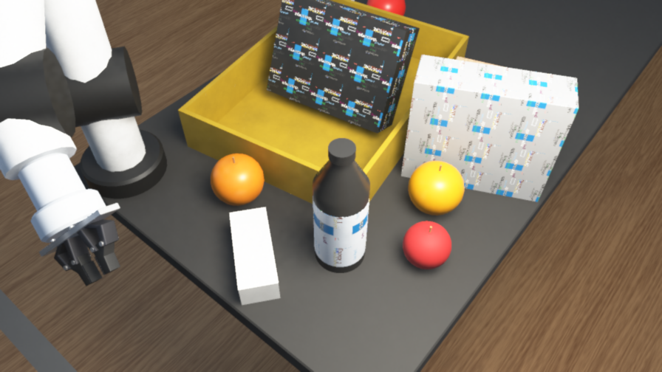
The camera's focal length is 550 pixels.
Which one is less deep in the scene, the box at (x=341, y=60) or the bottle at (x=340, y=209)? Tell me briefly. Closer: the bottle
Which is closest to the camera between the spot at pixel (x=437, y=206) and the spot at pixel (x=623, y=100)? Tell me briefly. The spot at pixel (x=437, y=206), I think.
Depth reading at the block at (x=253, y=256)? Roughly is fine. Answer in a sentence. I'd say 689 mm.
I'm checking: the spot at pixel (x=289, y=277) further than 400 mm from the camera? Yep
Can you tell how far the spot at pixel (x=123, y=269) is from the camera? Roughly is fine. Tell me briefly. Estimated at 1784 mm.
